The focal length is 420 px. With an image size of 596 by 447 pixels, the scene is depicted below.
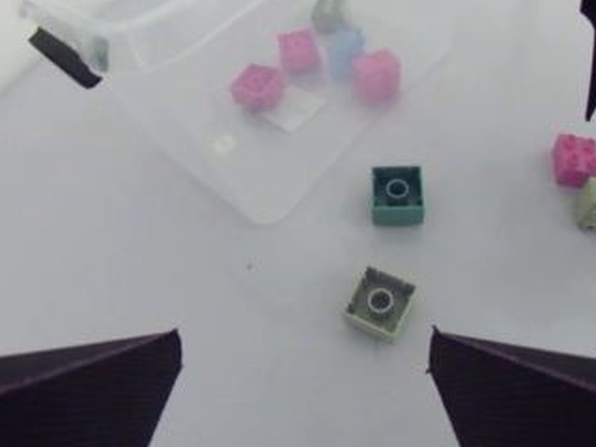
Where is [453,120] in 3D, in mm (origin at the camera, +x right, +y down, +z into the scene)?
(115, -77, 295)

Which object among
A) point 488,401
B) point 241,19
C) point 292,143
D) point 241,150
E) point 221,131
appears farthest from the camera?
point 292,143

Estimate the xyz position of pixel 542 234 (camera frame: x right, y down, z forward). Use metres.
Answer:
(0.156, 0.007, 0.238)

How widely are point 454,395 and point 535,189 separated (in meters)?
0.22

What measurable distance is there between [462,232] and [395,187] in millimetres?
51

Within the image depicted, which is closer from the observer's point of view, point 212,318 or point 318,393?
point 318,393

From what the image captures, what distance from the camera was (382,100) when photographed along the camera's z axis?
0.964 ft

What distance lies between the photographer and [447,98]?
306 mm

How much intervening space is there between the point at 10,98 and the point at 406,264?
0.54m

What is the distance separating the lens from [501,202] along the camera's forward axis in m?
0.26

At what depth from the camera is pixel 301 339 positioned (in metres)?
0.24

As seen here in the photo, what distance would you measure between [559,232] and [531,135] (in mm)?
81

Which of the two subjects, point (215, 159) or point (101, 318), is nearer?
point (215, 159)

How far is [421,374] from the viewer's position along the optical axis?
215mm

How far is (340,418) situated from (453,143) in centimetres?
19.9

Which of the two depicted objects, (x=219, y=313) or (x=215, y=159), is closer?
(x=215, y=159)

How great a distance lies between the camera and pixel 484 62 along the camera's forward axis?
31.9cm

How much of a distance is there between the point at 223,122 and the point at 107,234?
0.17 m

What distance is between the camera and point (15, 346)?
0.27 m

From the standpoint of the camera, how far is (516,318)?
21.7cm

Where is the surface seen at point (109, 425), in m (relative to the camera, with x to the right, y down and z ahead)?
(-0.035, 0.037, 0.067)

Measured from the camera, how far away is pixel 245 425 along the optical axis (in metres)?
0.22

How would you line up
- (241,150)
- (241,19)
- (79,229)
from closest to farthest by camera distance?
(241,19) → (241,150) → (79,229)
